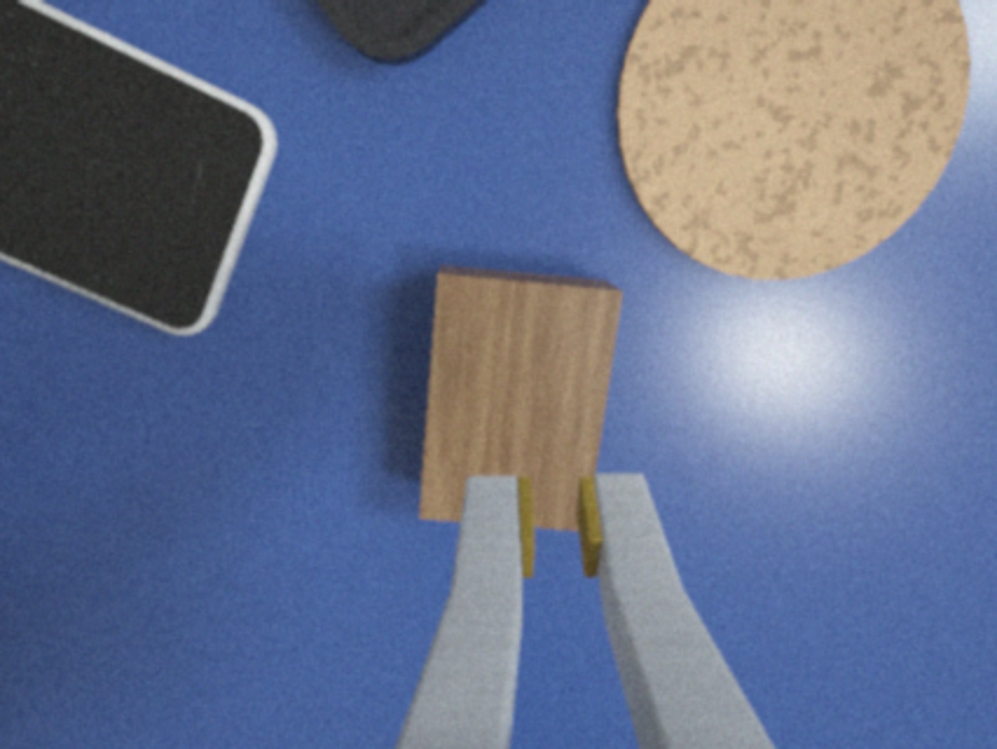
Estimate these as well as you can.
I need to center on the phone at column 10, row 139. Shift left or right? Left
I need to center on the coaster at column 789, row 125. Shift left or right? Right
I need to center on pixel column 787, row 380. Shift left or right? Right
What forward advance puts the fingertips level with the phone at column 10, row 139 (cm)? 11.7 centimeters
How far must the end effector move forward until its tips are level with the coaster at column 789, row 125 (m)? 0.128 meters
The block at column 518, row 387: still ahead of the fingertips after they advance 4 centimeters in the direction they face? Yes
